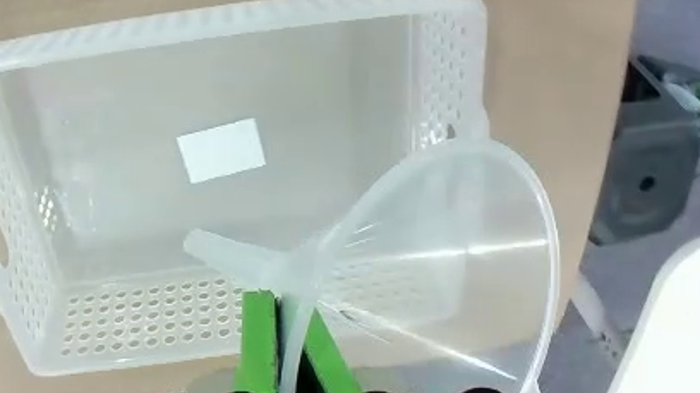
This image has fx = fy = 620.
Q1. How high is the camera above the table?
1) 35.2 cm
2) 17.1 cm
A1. 1

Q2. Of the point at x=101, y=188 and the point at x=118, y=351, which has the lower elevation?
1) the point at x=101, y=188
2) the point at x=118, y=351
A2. 1

